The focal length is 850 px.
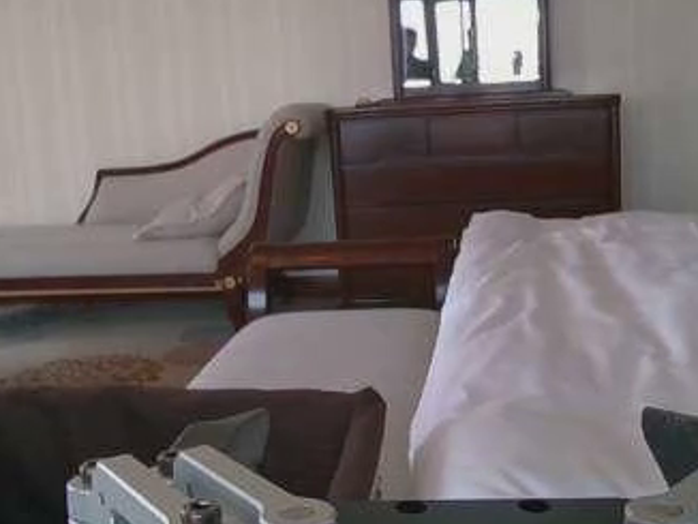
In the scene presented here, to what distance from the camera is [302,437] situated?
2.420ft

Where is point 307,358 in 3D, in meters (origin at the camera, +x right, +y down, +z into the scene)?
(-0.074, 0.174, 1.551)

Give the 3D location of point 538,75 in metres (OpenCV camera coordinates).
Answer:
(0.834, -0.820, 3.644)

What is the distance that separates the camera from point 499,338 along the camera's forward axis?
93.1cm

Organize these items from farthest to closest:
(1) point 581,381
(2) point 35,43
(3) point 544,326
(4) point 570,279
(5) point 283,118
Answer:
(2) point 35,43 → (5) point 283,118 → (4) point 570,279 → (3) point 544,326 → (1) point 581,381

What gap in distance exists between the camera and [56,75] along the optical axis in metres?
3.983

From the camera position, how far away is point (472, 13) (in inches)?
143.10

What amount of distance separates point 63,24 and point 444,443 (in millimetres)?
3750

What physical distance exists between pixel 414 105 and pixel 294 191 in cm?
59.9

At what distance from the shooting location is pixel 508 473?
1.914 feet

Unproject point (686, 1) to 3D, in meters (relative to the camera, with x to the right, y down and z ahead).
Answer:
(1.461, -1.133, 3.525)

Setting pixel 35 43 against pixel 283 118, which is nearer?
pixel 283 118

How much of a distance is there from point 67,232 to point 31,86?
82.0 cm

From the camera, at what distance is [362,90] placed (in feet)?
12.451

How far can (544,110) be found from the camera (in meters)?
3.239

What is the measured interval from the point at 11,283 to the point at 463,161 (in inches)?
72.59

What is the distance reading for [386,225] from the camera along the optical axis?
3.417 metres

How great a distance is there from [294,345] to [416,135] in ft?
6.085

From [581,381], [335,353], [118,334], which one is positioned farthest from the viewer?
[118,334]

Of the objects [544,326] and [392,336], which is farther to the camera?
[392,336]

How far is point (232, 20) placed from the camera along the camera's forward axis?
382.1 cm

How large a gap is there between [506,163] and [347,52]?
959 mm

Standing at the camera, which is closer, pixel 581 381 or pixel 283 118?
pixel 581 381
